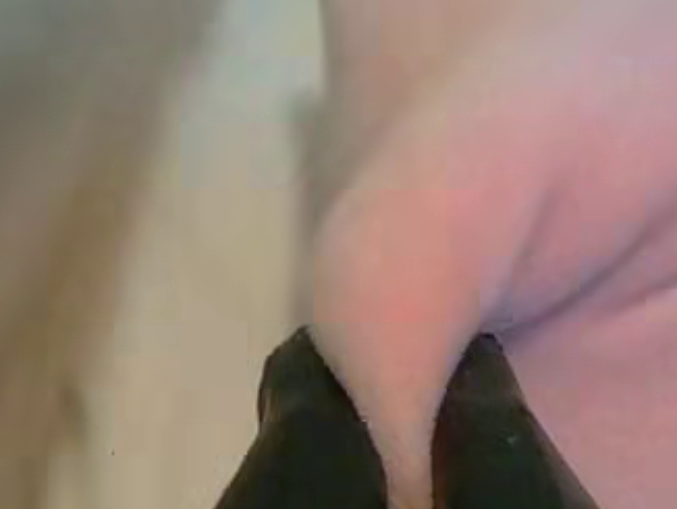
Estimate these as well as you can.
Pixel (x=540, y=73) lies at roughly 3.9 inches from the camera.
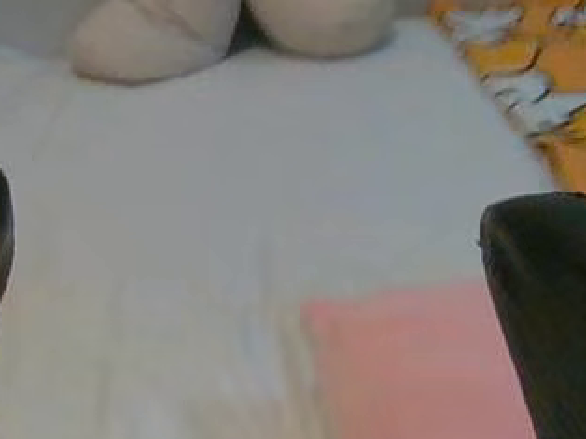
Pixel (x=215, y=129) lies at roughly 34.5 inches from the camera.
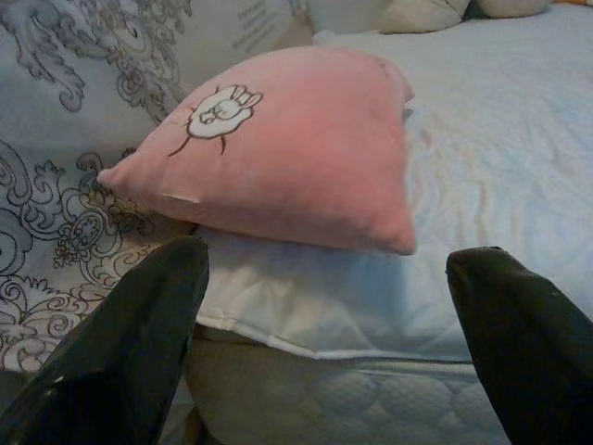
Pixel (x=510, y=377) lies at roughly 2.9 inches from the camera.
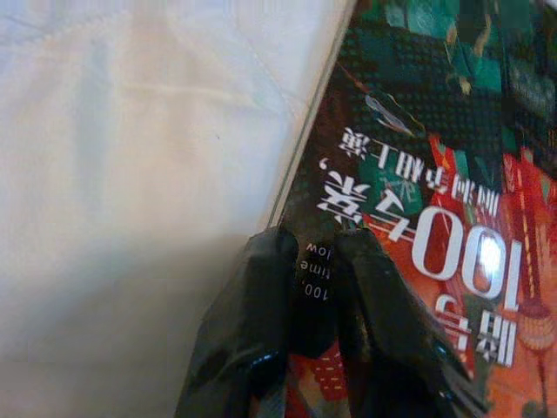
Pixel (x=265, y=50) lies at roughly 4.6 inches from the camera.
